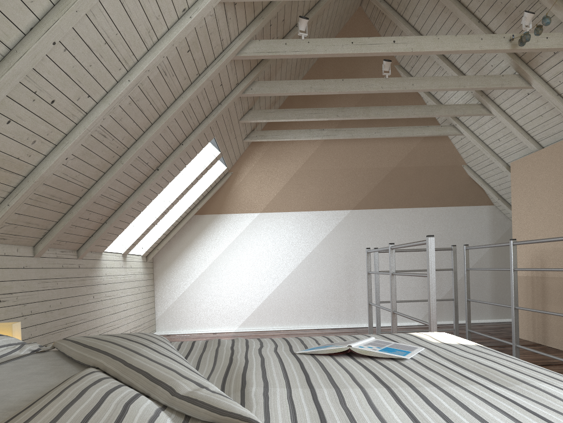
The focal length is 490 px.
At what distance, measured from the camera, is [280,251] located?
211 inches

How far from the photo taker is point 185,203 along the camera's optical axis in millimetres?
4903

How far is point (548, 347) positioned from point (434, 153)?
7.35 ft

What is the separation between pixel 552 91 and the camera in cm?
343

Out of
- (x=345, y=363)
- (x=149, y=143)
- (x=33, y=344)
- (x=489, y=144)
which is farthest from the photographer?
(x=489, y=144)

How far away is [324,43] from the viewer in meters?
2.88

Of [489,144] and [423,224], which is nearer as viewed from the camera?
[489,144]

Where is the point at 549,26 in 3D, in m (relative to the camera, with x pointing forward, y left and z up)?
(3.07, -1.59, 1.09)

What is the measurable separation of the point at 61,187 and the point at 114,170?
1.15ft

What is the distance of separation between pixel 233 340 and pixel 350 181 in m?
3.91

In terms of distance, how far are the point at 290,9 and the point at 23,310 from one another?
2.30 metres

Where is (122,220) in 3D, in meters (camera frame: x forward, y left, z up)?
(3.52, 1.14, -0.06)

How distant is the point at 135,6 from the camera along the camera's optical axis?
186 cm

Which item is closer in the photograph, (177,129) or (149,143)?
(149,143)

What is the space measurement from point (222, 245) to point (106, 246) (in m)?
1.81

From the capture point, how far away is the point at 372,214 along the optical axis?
214 inches

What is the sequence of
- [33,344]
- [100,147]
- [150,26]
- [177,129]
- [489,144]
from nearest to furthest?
[33,344] < [150,26] < [100,147] < [177,129] < [489,144]

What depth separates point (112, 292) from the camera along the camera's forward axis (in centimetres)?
388

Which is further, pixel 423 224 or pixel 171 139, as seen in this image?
pixel 423 224

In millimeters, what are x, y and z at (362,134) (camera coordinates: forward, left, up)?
(4676, -755, 706)

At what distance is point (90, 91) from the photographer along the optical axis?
6.60 feet

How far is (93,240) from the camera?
10.6 ft

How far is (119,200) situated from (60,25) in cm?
173
